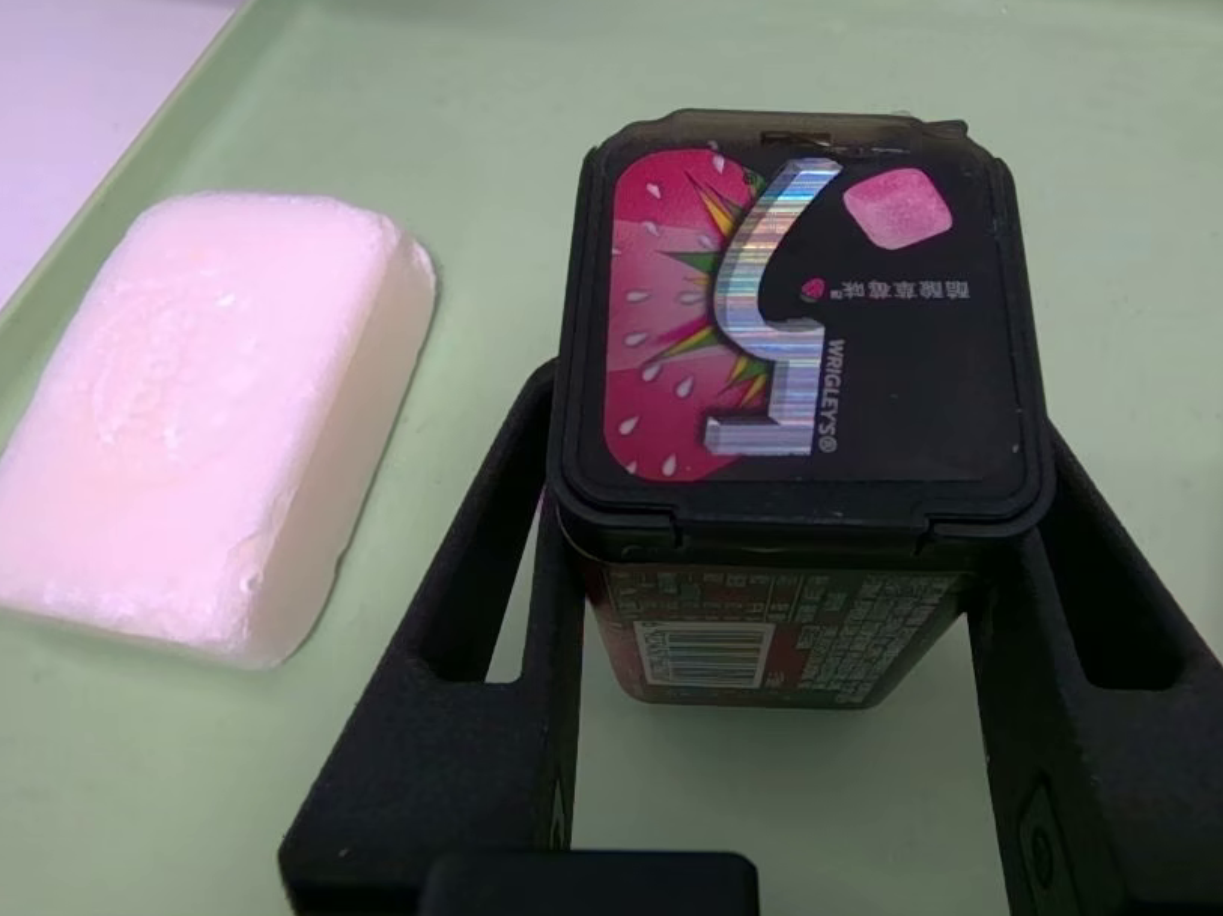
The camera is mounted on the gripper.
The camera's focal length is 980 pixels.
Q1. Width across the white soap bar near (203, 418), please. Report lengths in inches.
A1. 2.5

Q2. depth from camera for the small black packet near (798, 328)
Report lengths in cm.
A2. 9.6

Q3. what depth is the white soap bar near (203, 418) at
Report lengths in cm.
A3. 16.4

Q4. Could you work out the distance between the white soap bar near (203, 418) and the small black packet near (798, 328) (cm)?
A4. 11.5

